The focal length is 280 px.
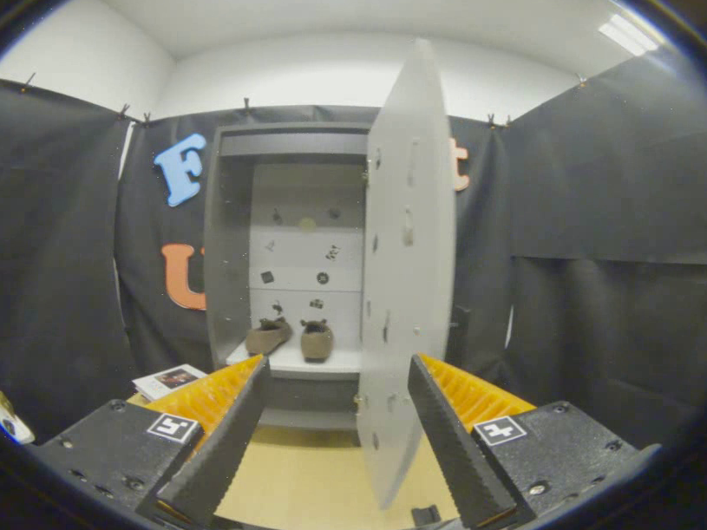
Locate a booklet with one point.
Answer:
(169, 381)

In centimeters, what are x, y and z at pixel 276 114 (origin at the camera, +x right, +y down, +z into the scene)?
(-32.1, -72.8, 99.1)

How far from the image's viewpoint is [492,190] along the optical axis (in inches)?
41.92

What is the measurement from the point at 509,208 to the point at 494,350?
724 mm

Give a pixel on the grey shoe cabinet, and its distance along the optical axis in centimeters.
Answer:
[227,229], 64.9 centimeters

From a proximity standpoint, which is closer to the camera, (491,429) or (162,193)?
(491,429)

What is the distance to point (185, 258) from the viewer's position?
3.212ft

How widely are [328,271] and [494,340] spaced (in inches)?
32.80

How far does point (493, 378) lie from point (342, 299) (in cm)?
89.6

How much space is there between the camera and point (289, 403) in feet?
2.437

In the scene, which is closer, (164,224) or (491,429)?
(491,429)

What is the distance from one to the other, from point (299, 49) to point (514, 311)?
1879mm

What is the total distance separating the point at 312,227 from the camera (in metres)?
0.832

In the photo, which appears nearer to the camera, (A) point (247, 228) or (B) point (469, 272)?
(A) point (247, 228)

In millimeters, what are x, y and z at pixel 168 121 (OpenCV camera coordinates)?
(-877, -779, 936)

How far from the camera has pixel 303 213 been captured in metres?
0.826

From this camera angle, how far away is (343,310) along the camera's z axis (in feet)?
2.802

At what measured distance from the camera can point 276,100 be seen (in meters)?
1.058

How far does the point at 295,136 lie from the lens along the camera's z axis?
0.549 meters
